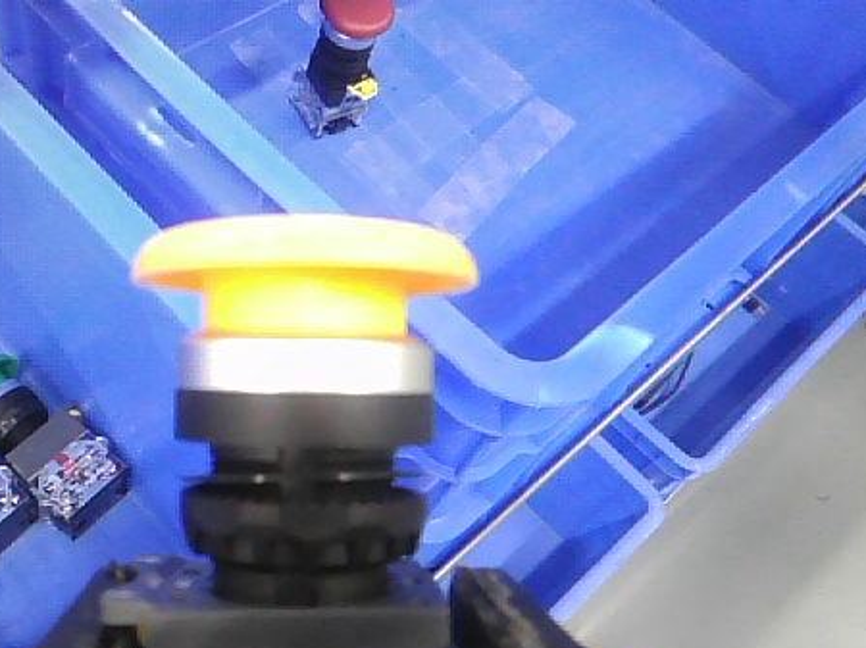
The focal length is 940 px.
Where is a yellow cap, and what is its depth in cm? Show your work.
Position in the image: (276, 274)
Edge pixels: (133, 275), (476, 275)
Size in the image = 476 - 133 = 343 px
Actual size: about 3.2 cm
Distance from the camera = focal length * actual size / size in the image = 940 * 3.2 / 343 = 8.8 cm
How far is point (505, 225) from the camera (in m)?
0.522
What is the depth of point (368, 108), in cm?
54.5
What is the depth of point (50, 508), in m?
0.374
